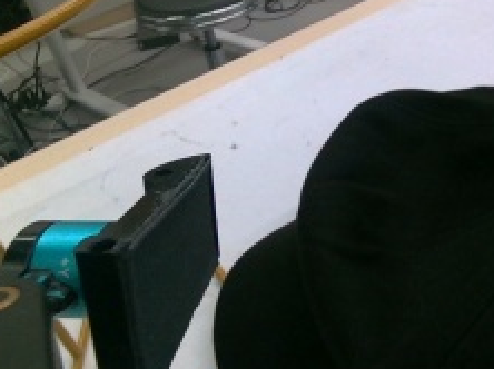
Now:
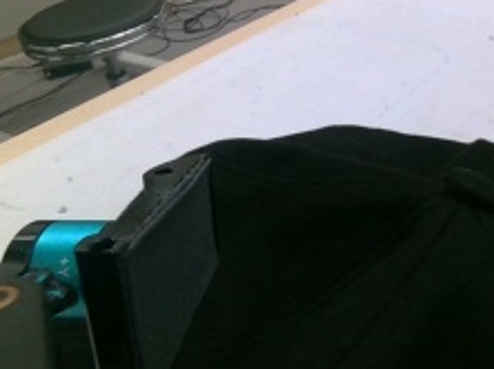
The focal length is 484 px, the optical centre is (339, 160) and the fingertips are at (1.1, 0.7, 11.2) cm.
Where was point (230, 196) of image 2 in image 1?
[410, 134]
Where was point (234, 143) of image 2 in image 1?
[408, 93]
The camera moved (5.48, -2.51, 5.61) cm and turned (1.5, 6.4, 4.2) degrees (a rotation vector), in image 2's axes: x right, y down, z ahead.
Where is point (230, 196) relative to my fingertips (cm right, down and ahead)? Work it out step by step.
In image 1: (410, 134)
Lens distortion: small
Without the rotation = (410, 134) rotated by (-1.5, -6.4, -4.2) degrees = (354, 144)
Parallax in x = 354 - 230 = 124 px
Pixels from centre = 354 - 339 = 15 px
Depth = (focal length * move right - pixels from centre * move ahead) / parallax = (484 * 5.48 - 15 * 5.61) / 124 = (2652.32 - 84.15) / 124 = 2568.17 / 124 = 20.7 cm
Right of the camera = (x - centre x) * depth / focal length = (230 - 339) * 20.7 / 484 = -4.7 cm
Down from the camera = (y - centre y) * depth / focal length = (196 - 160) * 20.7 / 484 = 1.5 cm
Offset = (right, down, depth) - fingertips = (-4.7, 1.5, 20.7) - (1.1, 0.7, 11.2) = (-5.8, 0.8, 9.5) cm
Between the fingers? no
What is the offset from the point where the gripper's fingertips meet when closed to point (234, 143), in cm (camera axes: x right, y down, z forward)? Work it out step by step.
In image 1: (408, 93)
Lens distortion: small
Without the rotation = (408, 93) rotated by (-1.5, -6.4, -4.2) degrees = (349, 104)
Parallax in x = 349 - 234 = 115 px
Pixels from centre = 349 - 339 = 10 px
Depth = (focal length * move right - pixels from centre * move ahead) / parallax = (484 * 5.48 - 10 * 5.61) / 115 = (2652.32 - 56.1) / 115 = 2596.22 / 115 = 22.6 cm
Right of the camera = (x - centre x) * depth / focal length = (234 - 339) * 22.6 / 484 = -4.9 cm
Down from the camera = (y - centre y) * depth / focal length = (143 - 160) * 22.6 / 484 = -0.8 cm
Offset = (right, down, depth) - fingertips = (-4.9, -0.8, 22.6) - (1.1, 0.7, 11.2) = (-6.0, -1.5, 11.4) cm
Between the fingers? no
